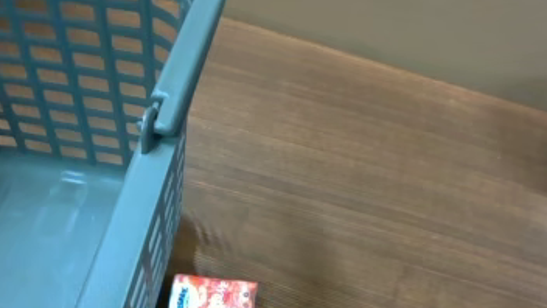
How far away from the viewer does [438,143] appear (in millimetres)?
598

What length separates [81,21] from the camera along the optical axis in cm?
36.6

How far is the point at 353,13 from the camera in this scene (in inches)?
25.80

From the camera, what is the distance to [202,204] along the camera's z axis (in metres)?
0.522

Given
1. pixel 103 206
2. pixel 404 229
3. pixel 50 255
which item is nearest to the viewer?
pixel 50 255

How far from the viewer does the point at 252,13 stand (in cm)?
70.7

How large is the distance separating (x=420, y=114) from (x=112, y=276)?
51.3 centimetres

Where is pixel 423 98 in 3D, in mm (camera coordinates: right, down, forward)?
(191, -70, 643)

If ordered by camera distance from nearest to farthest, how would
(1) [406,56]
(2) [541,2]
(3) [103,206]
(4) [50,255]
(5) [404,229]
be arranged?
1. (4) [50,255]
2. (3) [103,206]
3. (5) [404,229]
4. (2) [541,2]
5. (1) [406,56]

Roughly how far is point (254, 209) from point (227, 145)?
8.9 centimetres

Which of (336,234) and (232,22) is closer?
(336,234)

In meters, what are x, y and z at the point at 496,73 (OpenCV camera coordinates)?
(0.289, -0.103, 0.651)

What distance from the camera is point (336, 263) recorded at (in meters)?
0.493

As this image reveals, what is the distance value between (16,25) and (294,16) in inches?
15.43

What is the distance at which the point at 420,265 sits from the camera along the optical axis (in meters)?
0.499

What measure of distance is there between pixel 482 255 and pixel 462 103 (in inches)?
8.54

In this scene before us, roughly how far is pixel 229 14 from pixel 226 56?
0.297 ft

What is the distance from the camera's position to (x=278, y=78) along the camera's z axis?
2.117ft

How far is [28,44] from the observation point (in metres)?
0.389

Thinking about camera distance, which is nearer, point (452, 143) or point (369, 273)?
point (369, 273)

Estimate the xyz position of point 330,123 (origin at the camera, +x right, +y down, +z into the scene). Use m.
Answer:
(0.068, -0.036, 0.604)

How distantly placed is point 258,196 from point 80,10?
0.834ft

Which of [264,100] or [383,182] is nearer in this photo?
[383,182]
